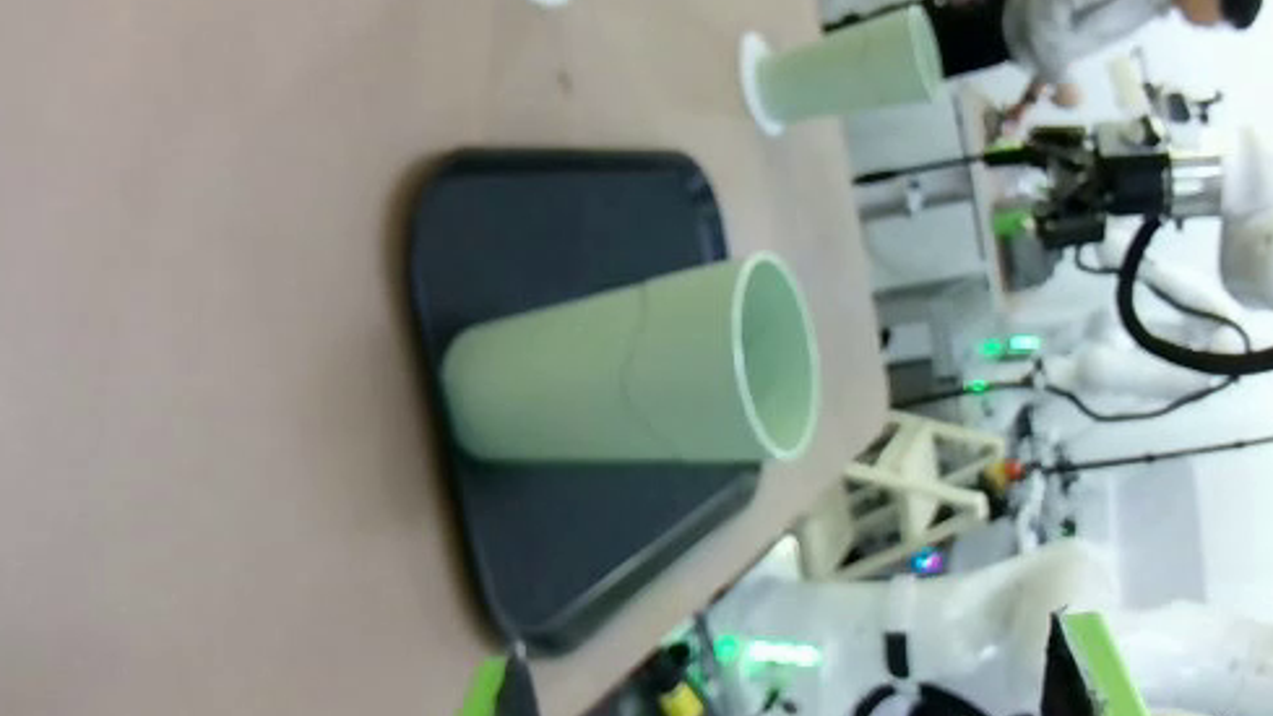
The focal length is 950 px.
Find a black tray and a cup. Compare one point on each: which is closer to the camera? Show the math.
Black tray: pixel (519, 233), depth ≈ 50.7 cm
Cup: pixel (693, 363), depth ≈ 36.3 cm
Compare the depths: 36.3 < 50.7
Closer to the camera: cup
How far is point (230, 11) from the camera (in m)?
0.342
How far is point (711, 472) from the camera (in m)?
0.671
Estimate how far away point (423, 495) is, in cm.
41.5
